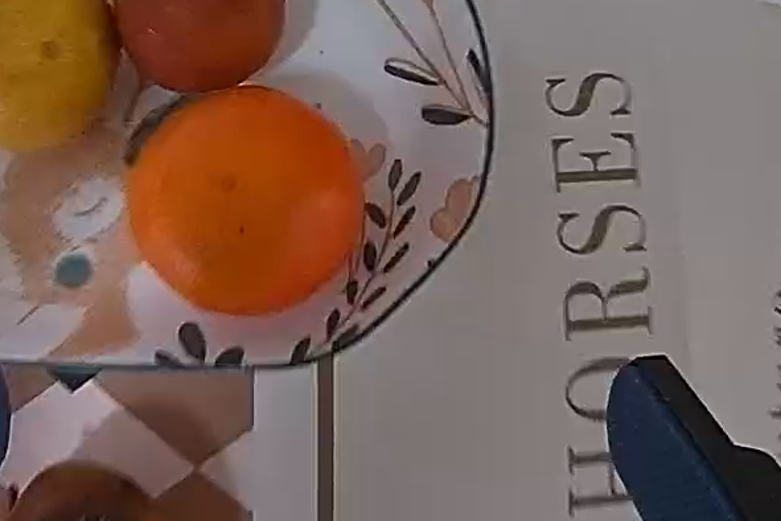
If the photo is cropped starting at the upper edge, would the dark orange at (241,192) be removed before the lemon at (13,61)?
no
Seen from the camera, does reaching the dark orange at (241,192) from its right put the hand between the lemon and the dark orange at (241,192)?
no
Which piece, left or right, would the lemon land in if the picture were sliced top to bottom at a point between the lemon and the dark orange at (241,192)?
left
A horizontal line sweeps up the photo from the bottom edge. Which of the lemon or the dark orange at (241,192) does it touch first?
the dark orange
